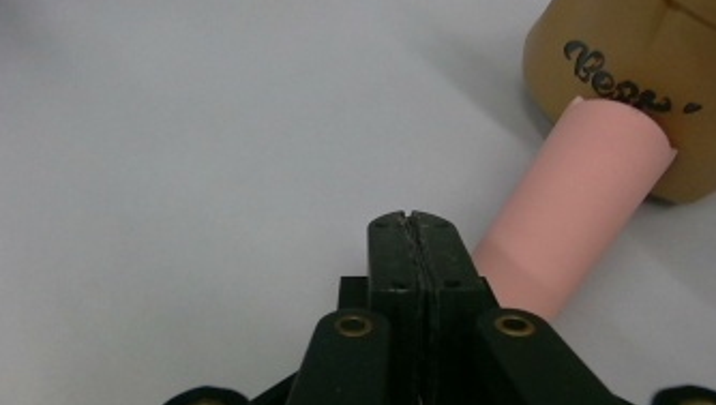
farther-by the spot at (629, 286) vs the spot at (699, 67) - 2.6 cm
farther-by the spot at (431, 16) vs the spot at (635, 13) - 8.3 cm
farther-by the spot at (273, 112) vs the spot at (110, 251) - 2.5 cm
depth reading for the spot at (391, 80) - 17.5 cm
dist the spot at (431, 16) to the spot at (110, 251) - 14.8 cm
